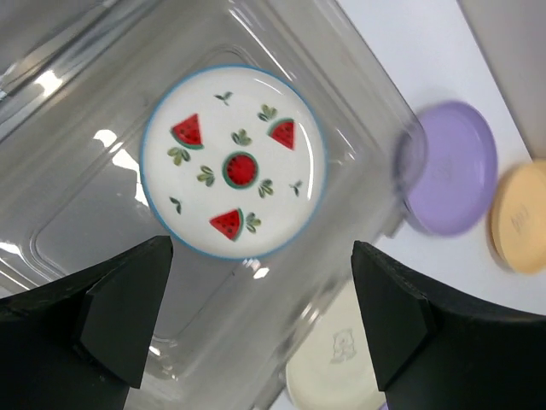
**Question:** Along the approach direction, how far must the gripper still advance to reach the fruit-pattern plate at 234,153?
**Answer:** 19.5 cm.

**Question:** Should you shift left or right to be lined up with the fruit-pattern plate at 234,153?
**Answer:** Left.

